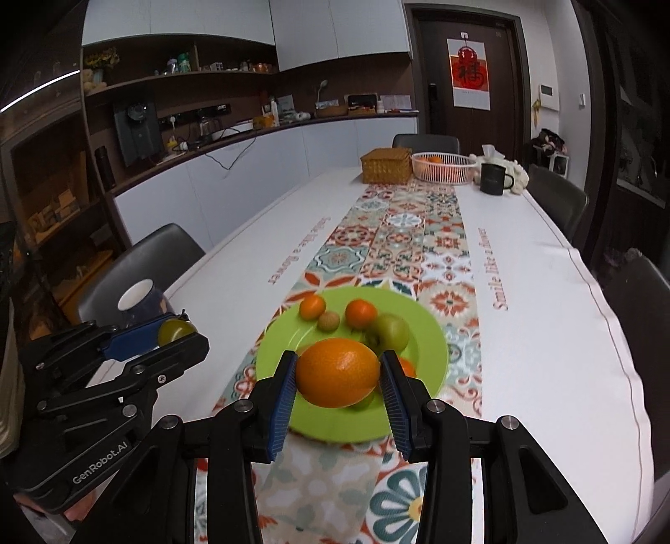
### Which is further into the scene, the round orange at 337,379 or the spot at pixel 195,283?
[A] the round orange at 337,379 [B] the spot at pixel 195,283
B

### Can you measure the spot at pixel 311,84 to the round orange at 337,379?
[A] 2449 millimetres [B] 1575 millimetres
A

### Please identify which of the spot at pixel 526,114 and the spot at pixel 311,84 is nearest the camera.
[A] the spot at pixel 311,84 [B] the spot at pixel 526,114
B

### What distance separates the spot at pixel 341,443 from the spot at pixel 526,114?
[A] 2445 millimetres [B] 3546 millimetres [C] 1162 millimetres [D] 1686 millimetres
A

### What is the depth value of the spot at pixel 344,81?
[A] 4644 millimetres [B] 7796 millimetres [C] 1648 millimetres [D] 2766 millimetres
C

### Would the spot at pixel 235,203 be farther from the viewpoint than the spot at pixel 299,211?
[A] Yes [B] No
A

